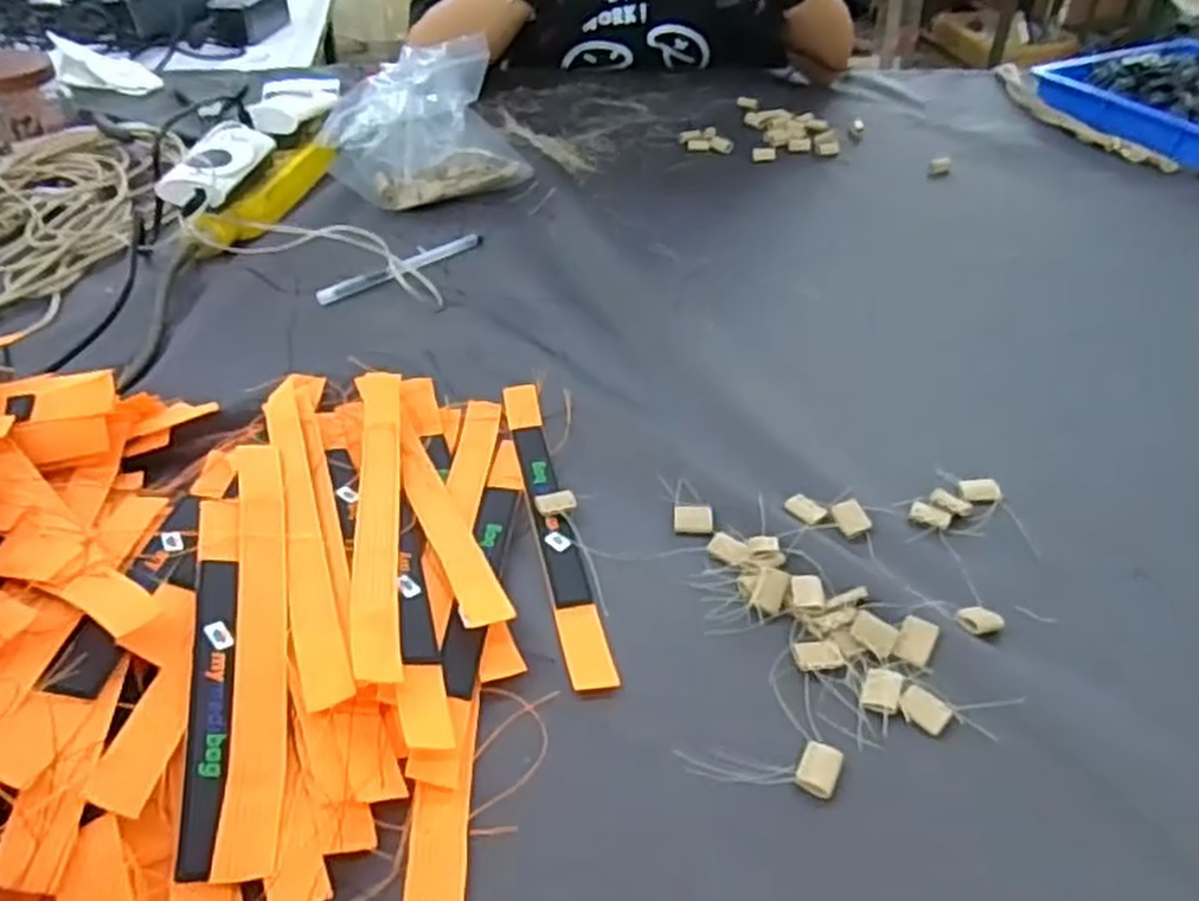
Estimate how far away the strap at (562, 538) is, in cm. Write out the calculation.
Endpoints: (517, 386), (597, 691)
True size ≈ 16.6 cm
Size in the image = √((597 - 517)² + (691 - 386)²) = 315 px
Focal length ≈ 870 px
Depth = focal length · true size / size in the image = 870 · 16.6 / 315 = 45.8 cm
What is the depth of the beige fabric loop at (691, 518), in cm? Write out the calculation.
Endpoints: (673, 520), (713, 520)
True size ≈ 2.1 cm
Size in the image = 713 - 673 = 40 px
Depth = focal length · true size / size in the image = 870 · 2.1 / 40 = 45.7 cm
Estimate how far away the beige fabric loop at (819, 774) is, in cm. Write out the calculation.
Endpoints: (829, 745), (809, 794)
True size ≈ 2.1 cm
Size in the image = √((829 - 809)² + (794 - 745)²) = 53 px
Depth = focal length · true size / size in the image = 870 · 2.1 / 53 = 34.5 cm
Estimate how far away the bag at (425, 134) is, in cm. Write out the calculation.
Endpoints: (318, 135), (485, 75)
True size ≈ 14.9 cm
Size in the image = √((485 - 318)² + (135 - 75)²) = 177 px
Depth = focal length · true size / size in the image = 870 · 14.9 / 177 = 73.2 cm
